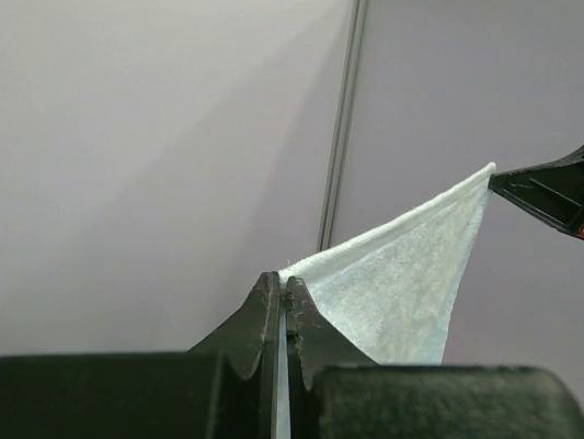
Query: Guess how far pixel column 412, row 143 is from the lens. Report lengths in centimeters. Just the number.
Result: 98.8
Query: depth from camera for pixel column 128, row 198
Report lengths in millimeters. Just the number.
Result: 769
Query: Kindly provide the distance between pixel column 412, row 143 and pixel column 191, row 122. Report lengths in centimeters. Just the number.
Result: 50.1
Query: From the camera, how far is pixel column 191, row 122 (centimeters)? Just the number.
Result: 80.8
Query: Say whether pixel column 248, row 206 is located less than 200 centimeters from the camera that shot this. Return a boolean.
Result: true
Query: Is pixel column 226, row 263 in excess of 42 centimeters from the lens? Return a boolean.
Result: true
